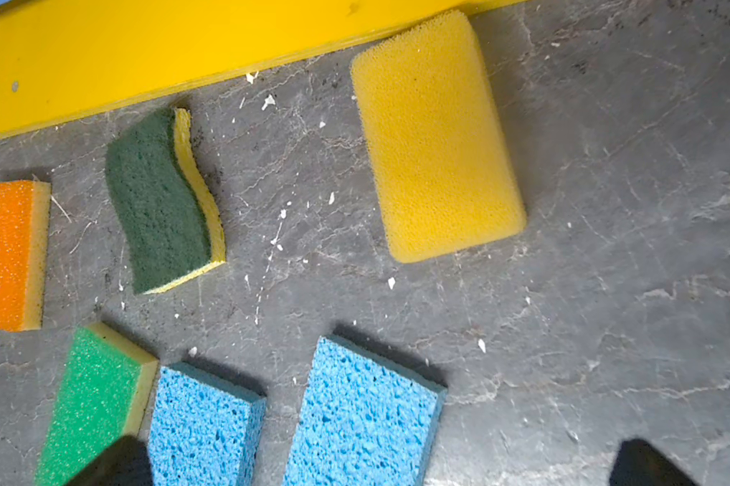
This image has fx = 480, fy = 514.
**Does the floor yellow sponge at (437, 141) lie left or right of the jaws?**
right

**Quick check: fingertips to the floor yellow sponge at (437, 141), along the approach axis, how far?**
approximately 6.6 in

